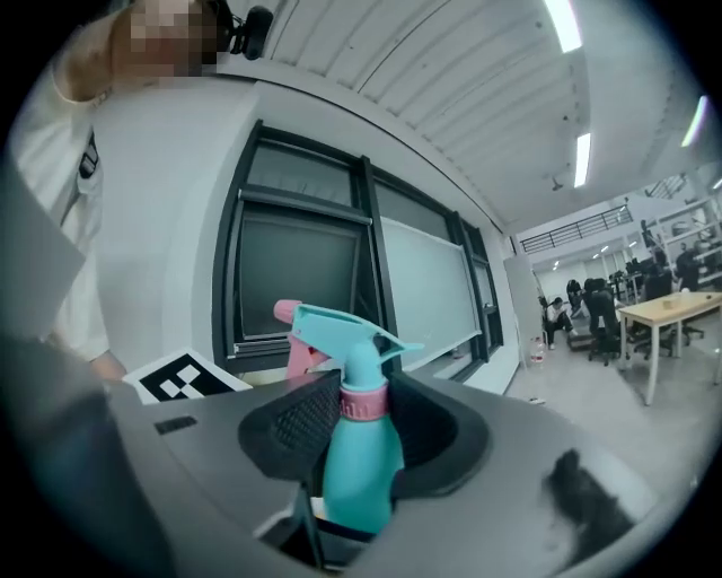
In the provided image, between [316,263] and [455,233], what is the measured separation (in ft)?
7.14

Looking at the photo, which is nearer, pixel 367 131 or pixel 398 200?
pixel 367 131

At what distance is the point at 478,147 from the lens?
1.45 m

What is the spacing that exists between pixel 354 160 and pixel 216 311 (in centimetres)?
156.5

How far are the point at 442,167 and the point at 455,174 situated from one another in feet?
1.02

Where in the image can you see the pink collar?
(364,403)

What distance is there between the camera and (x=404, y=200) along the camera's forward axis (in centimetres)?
180.4

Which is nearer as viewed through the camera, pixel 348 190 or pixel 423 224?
pixel 348 190

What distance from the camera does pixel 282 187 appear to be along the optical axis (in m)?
1.07

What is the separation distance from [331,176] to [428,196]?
1318mm

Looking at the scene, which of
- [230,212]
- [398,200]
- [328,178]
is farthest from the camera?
[398,200]

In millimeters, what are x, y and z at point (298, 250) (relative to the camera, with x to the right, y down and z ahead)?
(-421, -247, 1032)

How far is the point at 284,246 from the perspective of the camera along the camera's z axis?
0.98 metres

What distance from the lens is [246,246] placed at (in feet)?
2.78

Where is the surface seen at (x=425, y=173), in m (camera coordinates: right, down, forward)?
(0.692, -1.300, 1.639)

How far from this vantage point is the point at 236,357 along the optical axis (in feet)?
1.95

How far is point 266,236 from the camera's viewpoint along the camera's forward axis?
91.3 centimetres

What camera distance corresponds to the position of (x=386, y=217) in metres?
1.53
